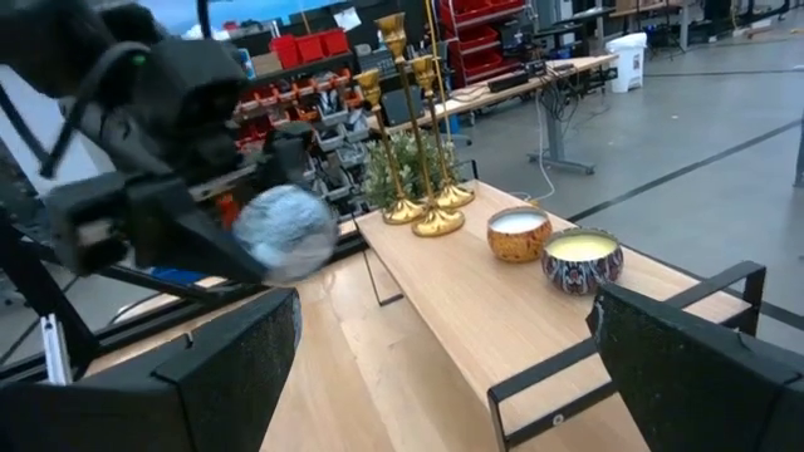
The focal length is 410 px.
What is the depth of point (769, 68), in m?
4.286
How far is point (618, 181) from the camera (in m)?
2.812
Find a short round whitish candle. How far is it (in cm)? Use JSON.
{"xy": [285, 225], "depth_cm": 22.7}
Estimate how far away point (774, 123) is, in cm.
303.4
